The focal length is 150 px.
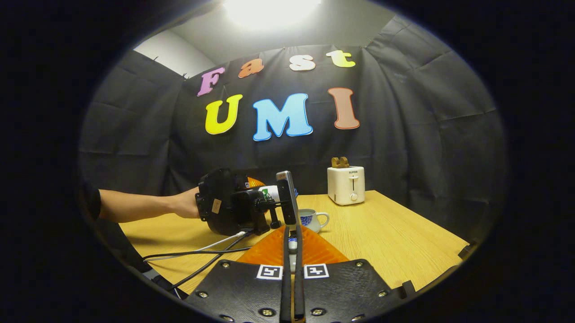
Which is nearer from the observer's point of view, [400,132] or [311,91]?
[400,132]

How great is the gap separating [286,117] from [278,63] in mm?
630

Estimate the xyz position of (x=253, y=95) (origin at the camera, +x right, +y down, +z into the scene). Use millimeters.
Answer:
(-242, -540, 859)

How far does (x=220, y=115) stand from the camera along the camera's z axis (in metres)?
0.854

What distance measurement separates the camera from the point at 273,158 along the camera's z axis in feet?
2.670

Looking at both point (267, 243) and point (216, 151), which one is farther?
point (216, 151)

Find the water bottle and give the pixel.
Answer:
[268,194]

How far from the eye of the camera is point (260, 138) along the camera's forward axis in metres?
0.817

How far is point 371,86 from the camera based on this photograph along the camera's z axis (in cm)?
69.5

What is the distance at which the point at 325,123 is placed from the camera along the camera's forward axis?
2.499ft

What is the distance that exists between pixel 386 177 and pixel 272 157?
0.656 metres

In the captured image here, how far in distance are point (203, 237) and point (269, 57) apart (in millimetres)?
1431

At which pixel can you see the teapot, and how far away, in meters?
(313,218), 0.302 meters

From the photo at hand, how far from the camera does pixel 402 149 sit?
0.578m

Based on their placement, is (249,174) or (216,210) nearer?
(216,210)

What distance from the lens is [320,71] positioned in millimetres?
796

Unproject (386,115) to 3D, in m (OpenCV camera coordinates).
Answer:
(0.573, -0.329, 0.648)

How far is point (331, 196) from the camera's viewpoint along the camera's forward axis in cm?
60.4

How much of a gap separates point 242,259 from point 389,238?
29.3 cm
